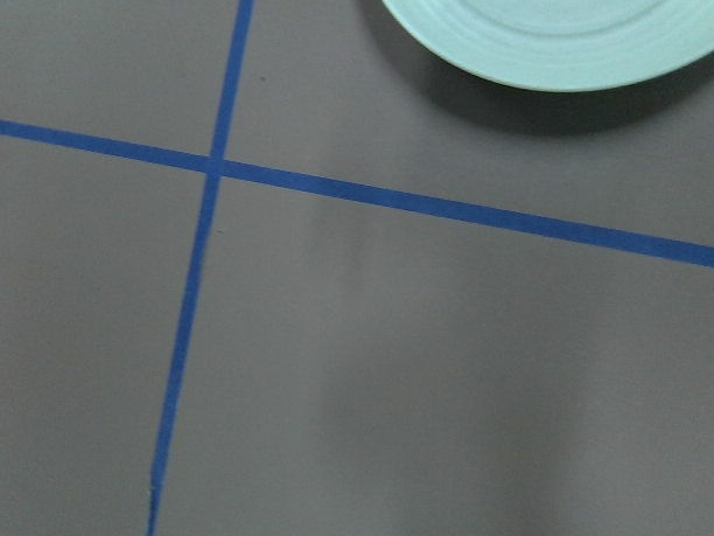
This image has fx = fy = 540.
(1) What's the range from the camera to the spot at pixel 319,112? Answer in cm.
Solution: approximately 31.9 cm
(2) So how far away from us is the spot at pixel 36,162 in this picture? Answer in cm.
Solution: approximately 36.0 cm
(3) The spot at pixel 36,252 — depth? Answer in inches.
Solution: approximately 14.2 in
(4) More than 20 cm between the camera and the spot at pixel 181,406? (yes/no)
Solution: yes
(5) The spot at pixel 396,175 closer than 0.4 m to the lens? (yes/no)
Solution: yes
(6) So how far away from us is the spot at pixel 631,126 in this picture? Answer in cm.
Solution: approximately 28.5 cm
